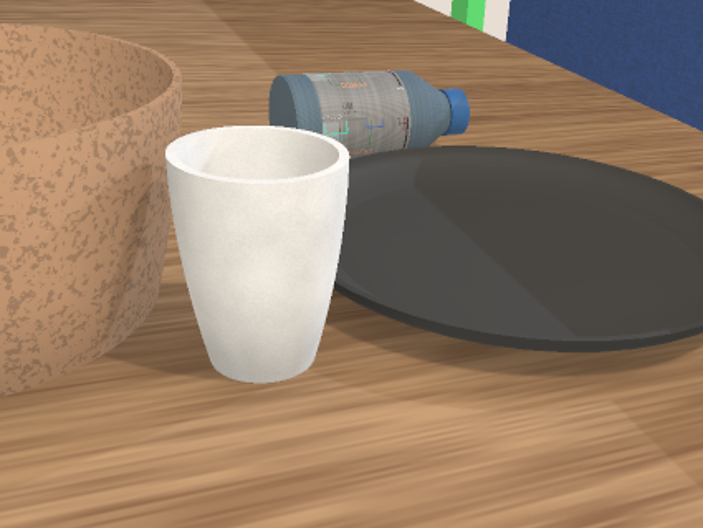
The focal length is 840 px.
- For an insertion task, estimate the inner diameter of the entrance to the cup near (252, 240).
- around 6 cm
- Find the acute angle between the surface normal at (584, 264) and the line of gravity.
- around 0 degrees
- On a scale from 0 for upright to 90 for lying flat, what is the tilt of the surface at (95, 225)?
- around 8 degrees
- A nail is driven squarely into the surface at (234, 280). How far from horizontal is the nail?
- around 7 degrees
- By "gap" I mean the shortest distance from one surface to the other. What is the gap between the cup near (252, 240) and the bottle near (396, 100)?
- around 16 cm
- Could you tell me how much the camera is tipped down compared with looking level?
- around 26 degrees
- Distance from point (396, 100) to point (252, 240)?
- around 26 cm
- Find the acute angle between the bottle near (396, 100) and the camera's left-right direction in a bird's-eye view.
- around 22 degrees
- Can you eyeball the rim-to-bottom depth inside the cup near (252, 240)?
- around 8 cm
